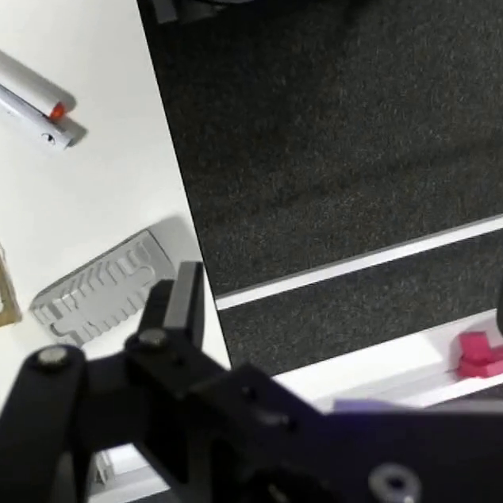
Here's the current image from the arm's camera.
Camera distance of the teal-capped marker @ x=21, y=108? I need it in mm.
493mm
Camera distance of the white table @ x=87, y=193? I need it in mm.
536mm
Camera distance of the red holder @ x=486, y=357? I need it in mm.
695mm
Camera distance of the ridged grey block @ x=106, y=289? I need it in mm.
505mm
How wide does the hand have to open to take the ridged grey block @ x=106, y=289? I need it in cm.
6.6cm
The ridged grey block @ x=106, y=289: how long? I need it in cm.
13.2cm
